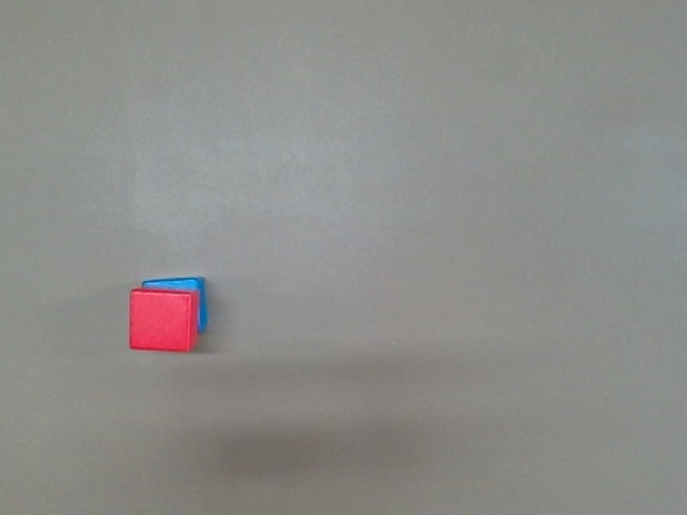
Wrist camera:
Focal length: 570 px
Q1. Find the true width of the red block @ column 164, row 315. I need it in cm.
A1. 5.3 centimetres

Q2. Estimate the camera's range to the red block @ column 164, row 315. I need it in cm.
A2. 45.4 centimetres

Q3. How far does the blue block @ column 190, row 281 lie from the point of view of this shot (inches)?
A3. 19.8 inches

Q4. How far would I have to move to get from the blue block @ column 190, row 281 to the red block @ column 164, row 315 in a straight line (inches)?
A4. 2.4 inches

